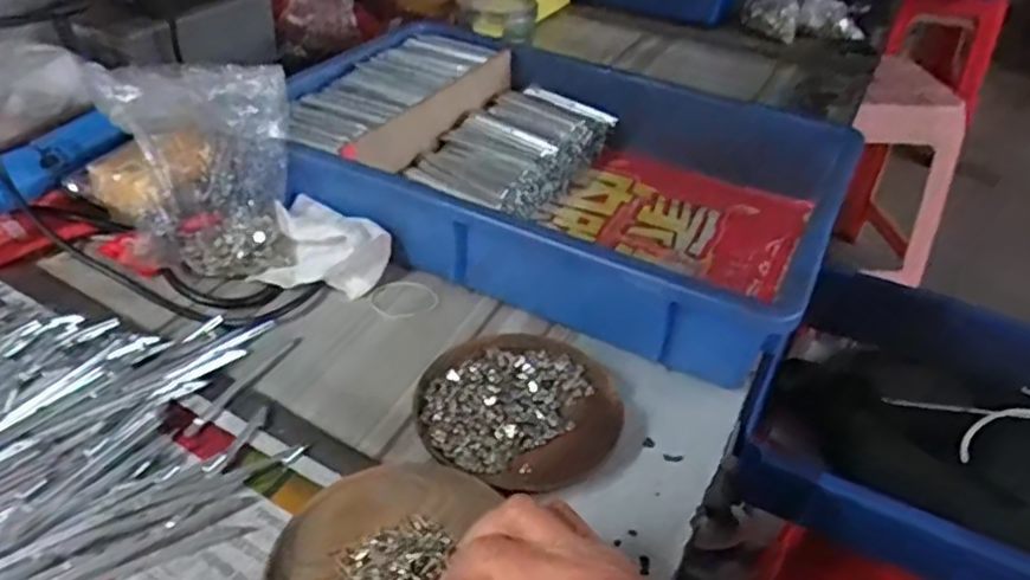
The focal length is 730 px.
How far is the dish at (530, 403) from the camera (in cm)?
42.5
